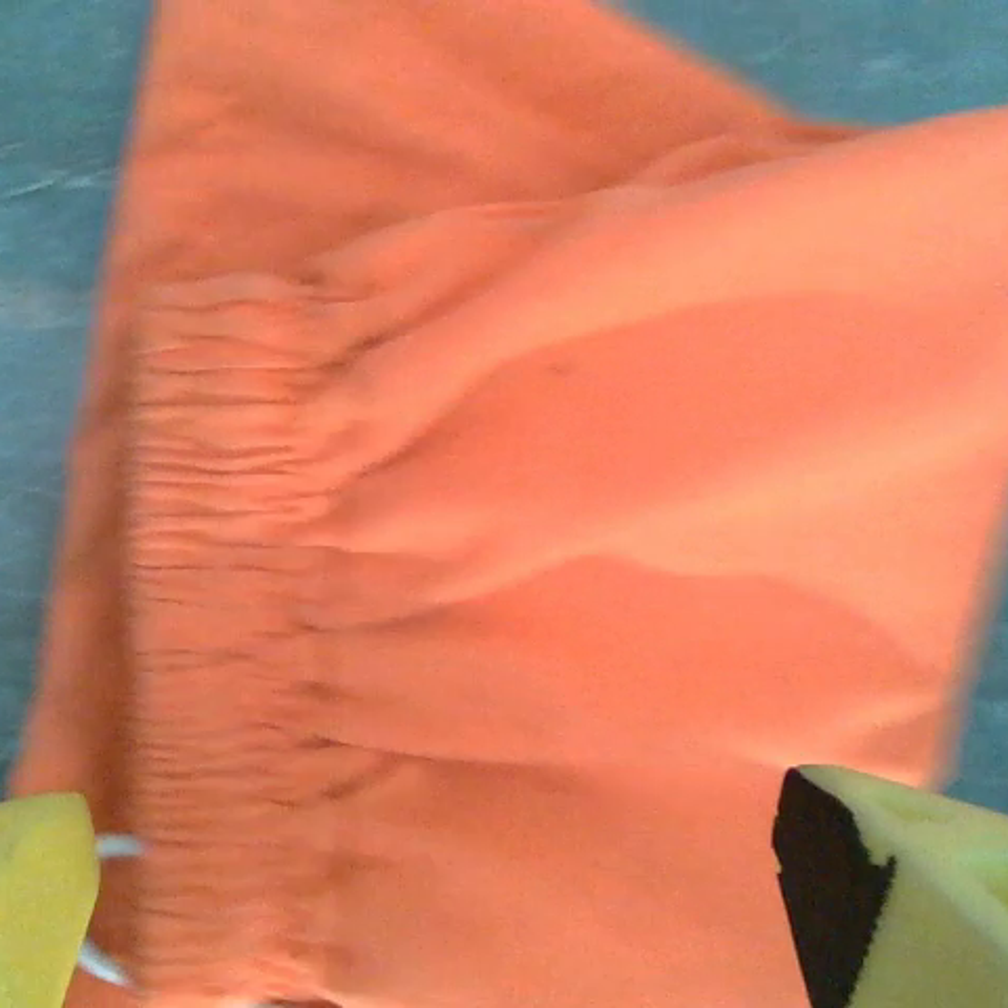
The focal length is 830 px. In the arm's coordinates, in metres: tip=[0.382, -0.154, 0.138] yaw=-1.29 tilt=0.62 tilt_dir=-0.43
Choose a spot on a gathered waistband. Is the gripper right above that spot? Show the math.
Gathered waistband: pixel (208, 633)
Going straight down, the gripper lands at: (262, 678)
Error right in the image: about -0.011 m
Error up in the image: about 0.009 m
Image right, in the arm's axes = (cos(yaw), sin(yaw)) = (cos(-1.29), sin(-1.29)) = (0.277, -0.961)
Image up, in the arm's axes = (-sin(yaw), cos(yaw)) = (0.961, 0.277)
Move = error right * image right + error up * image up = -0.011 * (0.277, -0.961) + 0.009 * (0.961, 0.277) = (0.006, 0.013) m
Target = tip + move = (0.382, -0.154) + (0.006, 0.013) = (0.388, -0.141) m
Distance to move = sqrt(0.006^2 + 0.013^2) = 0.014 m
Lined up (within 0.02 m)? 0.014 < 0.02, so yes
